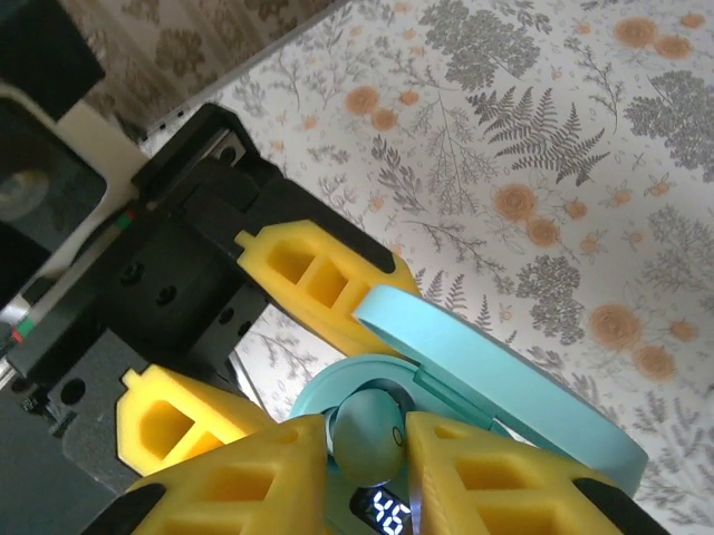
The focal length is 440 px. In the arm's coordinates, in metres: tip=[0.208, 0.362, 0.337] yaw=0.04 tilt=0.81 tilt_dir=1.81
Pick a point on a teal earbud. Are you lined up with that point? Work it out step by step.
Teal earbud: at (370, 433)
Spot straight below the gripper: (365, 433)
Error right in the image ≈ 0.002 m
Error up in the image ≈ 0.000 m
Image right, in the arm's axes = (cos(yaw), sin(yaw)) = (cos(0.04), sin(0.04)) = (0.999, 0.040)
Image up, in the arm's axes = (-sin(yaw), cos(yaw)) = (-0.040, 0.999)
Move = error right × image right + error up × image up = 0.002 × (0.999, 0.040) + 0.000 × (-0.040, 0.999) = (0.002, 0.000) m
Target = tip + move = (0.208, 0.362) + (0.002, 0.000) = (0.210, 0.362) m
Distance to move = √(0.002² + 0.000²) = 0.002 m
Lined up (within 0.02 m)? 0.002 < 0.02, so yes
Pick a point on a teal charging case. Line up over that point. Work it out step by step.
Teal charging case: at (335, 395)
Spot straight below the gripper: (365, 433)
Error right in the image ≈ -0.008 m
Error up in the image ≈ 0.008 m
Image right, in the arm's axes = (cos(yaw), sin(yaw)) = (cos(0.04), sin(0.04)) = (0.999, 0.040)
Image up, in the arm's axes = (-sin(yaw), cos(yaw)) = (-0.040, 0.999)
Move = error right × image right + error up × image up = -0.008 × (0.999, 0.040) + 0.008 × (-0.040, 0.999) = (-0.008, 0.008) m
Target = tip + move = (0.208, 0.362) + (-0.008, 0.008) = (0.200, 0.370) m
Distance to move = √((-0.008)² + 0.008²) = 0.011 m
Lined up before the move (within 0.02 m)? 0.011 < 0.02, so yes
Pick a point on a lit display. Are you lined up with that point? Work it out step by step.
Lit display: at (386, 516)
Spot straight below the gripper: (365, 433)
Error right in the image ≈ 0.002 m
Error up in the image ≈ -0.017 m
Image right, in the arm's axes = (cos(yaw), sin(yaw)) = (cos(0.04), sin(0.04)) = (0.999, 0.040)
Image up, in the arm's axes = (-sin(yaw), cos(yaw)) = (-0.040, 0.999)
Move = error right × image right + error up × image up = 0.002 × (0.999, 0.040) + (-0.017) × (-0.040, 0.999) = (0.003, -0.017) m
Target = tip + move = (0.208, 0.362) + (0.003, -0.017) = (0.211, 0.345) m
Distance to move = √(0.003² + (-0.017)²) = 0.017 m
Lined up (within 0.02 m)? 0.017 < 0.02, so yes
